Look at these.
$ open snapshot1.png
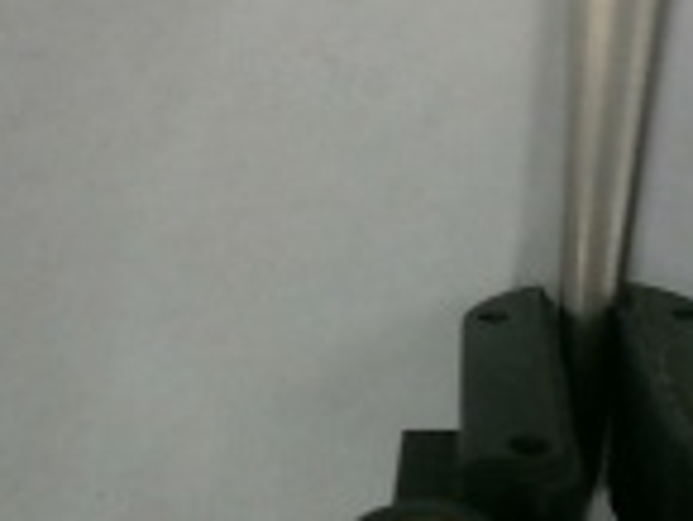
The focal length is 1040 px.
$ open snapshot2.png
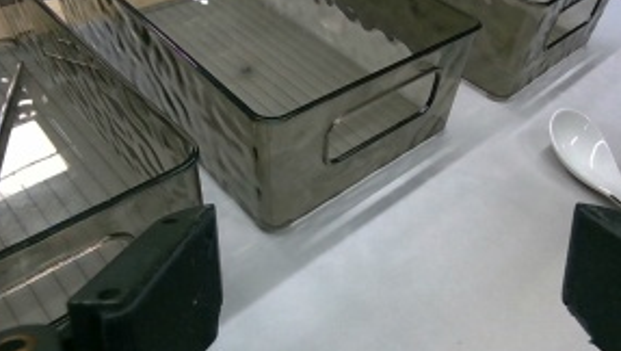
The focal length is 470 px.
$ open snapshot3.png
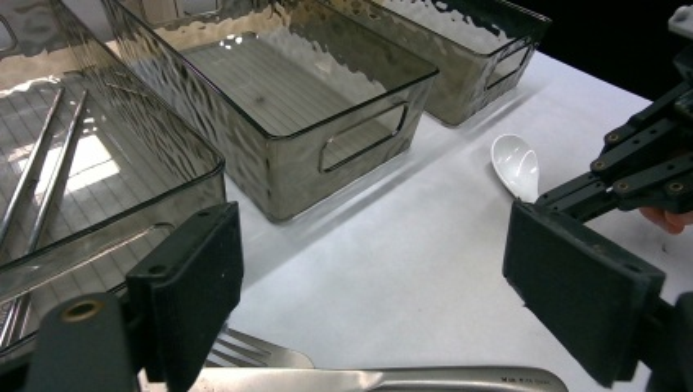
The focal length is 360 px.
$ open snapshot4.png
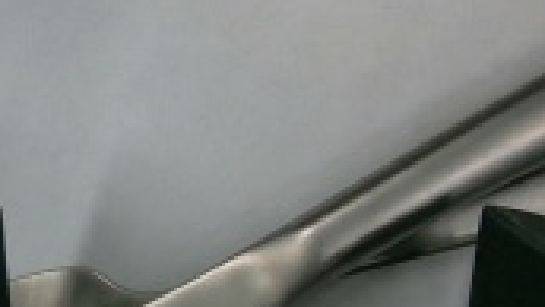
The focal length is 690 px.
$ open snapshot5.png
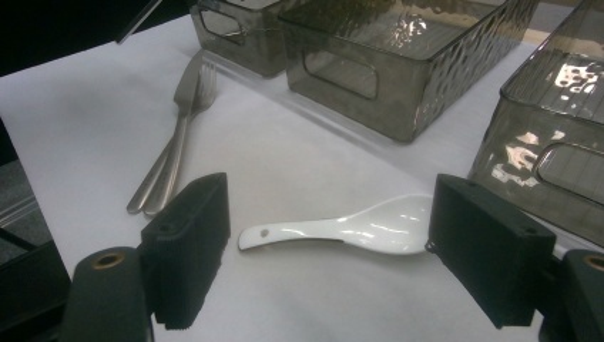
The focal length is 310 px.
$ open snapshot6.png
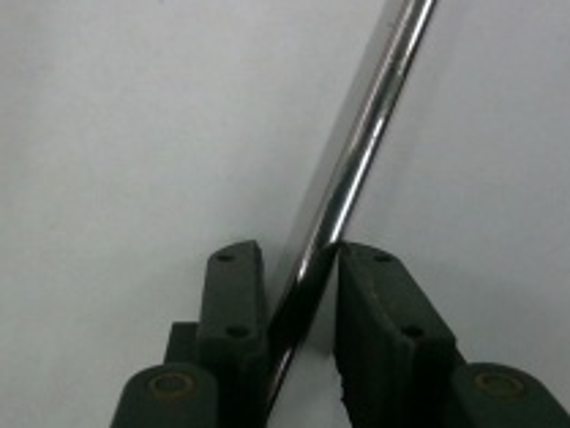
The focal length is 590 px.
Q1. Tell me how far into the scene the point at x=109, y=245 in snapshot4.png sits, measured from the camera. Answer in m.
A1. 0.120 m.

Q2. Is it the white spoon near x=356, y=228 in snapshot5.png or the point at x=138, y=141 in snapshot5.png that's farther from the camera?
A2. The point at x=138, y=141 in snapshot5.png.

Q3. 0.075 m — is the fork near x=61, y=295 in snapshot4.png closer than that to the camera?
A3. No.

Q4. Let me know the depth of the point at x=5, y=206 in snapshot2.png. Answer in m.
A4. 0.254 m.

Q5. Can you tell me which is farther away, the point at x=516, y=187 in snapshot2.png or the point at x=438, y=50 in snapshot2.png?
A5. The point at x=516, y=187 in snapshot2.png.

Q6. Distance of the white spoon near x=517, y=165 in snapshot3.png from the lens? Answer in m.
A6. 0.317 m.

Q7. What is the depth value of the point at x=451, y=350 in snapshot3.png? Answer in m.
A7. 0.202 m.

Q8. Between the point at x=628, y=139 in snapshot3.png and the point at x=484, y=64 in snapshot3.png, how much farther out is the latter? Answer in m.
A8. 0.084 m.

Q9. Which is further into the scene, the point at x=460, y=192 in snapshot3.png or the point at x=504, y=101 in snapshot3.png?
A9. The point at x=504, y=101 in snapshot3.png.

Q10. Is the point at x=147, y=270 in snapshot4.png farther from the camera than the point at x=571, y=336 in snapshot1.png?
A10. Yes.

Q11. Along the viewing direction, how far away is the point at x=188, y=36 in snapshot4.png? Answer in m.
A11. 0.125 m.

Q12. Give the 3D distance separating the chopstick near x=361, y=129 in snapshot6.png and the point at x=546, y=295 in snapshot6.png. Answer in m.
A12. 0.049 m.

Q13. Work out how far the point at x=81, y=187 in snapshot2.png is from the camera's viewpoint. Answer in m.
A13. 0.265 m.

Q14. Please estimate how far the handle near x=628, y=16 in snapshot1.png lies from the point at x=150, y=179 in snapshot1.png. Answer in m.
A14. 0.051 m.

